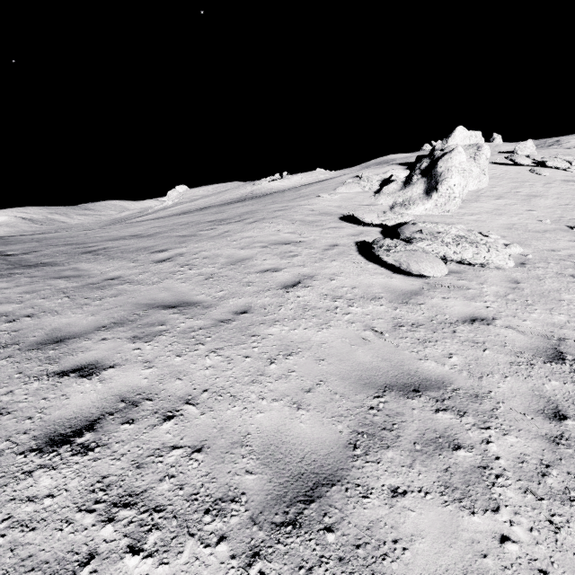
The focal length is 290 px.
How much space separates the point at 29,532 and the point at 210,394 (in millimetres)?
1585

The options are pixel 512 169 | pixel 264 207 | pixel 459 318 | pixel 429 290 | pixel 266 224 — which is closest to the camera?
pixel 459 318

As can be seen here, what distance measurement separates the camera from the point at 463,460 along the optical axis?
8.20 ft

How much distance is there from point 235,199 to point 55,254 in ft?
115

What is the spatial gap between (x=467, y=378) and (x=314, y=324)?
6.92 ft

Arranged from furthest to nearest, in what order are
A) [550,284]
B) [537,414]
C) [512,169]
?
[512,169] > [550,284] > [537,414]

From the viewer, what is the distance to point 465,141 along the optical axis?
53.3 feet

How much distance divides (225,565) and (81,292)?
6.13m

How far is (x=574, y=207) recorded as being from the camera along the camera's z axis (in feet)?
39.9

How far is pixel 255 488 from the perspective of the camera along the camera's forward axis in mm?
2260

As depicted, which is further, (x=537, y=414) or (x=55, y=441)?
(x=537, y=414)

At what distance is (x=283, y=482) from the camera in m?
2.30

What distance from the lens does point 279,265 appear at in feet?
23.1

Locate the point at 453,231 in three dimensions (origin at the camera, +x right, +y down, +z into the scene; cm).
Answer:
(451, -153, 782)

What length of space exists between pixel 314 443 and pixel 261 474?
54 cm

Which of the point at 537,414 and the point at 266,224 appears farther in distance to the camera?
the point at 266,224

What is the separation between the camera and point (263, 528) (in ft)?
6.60

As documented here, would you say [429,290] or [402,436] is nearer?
[402,436]

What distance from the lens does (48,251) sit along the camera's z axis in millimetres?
11039

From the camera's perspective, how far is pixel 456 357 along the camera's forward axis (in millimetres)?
3854

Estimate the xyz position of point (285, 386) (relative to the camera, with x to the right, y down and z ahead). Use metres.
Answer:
(-0.03, 1.13, 3.29)

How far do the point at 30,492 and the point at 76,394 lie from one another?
109 centimetres

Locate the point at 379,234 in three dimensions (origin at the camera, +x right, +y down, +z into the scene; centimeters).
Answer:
(290, -166, 906)
